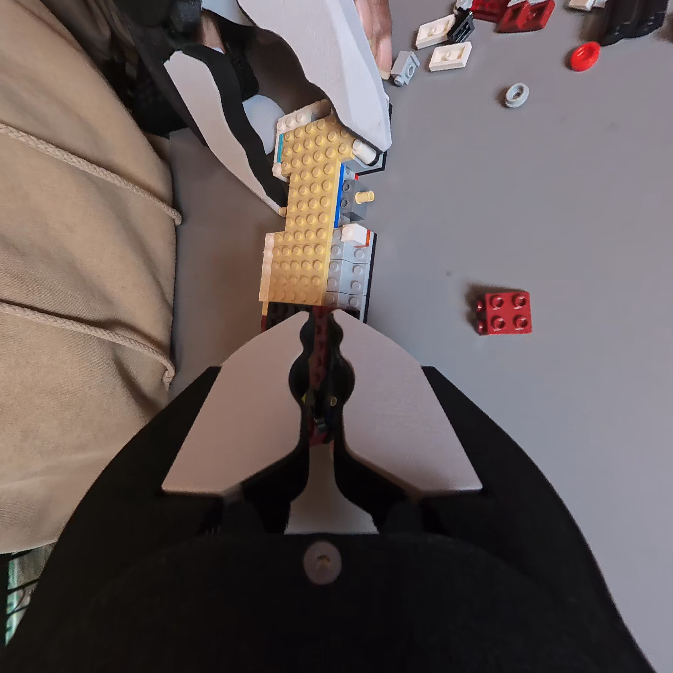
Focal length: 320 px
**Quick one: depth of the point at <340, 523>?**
0.18 m or so.

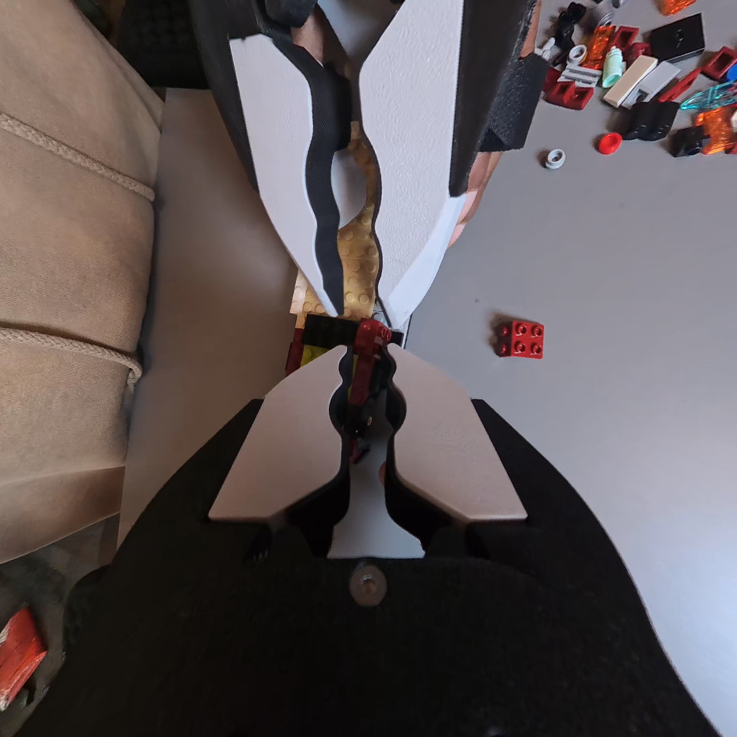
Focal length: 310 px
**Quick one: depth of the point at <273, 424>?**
0.09 m or so.

